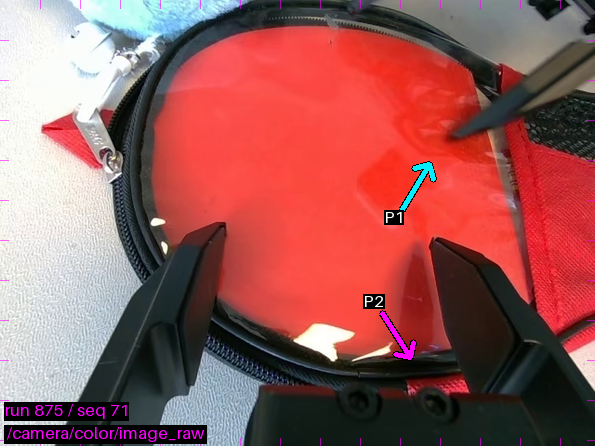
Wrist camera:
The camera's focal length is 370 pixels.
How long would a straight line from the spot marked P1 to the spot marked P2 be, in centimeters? 8.0
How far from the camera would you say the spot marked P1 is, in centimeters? 15.7
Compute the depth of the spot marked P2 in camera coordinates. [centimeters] 12.5
